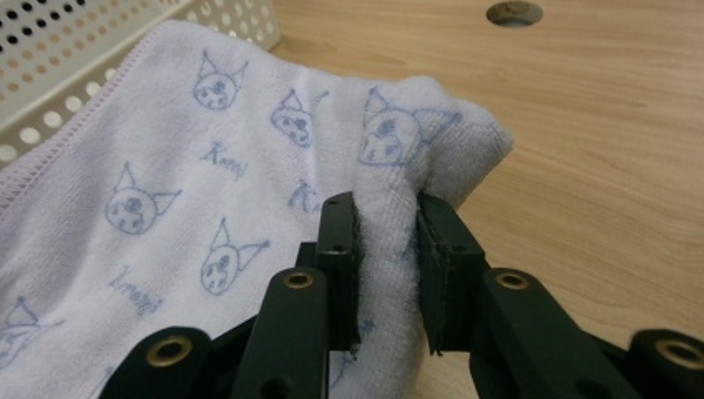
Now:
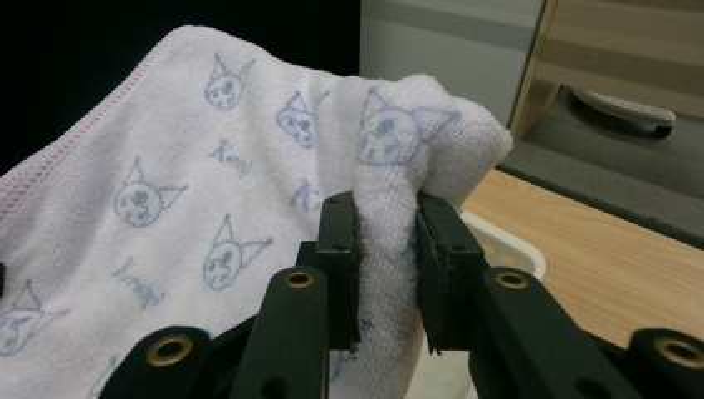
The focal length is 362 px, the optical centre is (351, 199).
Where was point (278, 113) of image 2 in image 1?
moved
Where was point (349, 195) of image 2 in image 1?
moved
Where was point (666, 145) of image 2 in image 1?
out of view
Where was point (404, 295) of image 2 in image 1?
moved
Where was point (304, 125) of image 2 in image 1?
moved
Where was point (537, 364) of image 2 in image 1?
on the gripper
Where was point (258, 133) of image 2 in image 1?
moved
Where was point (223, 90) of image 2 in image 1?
moved
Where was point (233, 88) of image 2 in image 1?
moved
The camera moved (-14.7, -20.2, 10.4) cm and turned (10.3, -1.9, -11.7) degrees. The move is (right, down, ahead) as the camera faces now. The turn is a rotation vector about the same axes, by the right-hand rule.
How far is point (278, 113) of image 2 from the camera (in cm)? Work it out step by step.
Same point in image 1: it moved, so can't triangulate
Depth ≈ 13.9 cm
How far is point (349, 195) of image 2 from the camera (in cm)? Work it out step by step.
Same point in image 1: it moved, so can't triangulate
Depth ≈ 10.1 cm
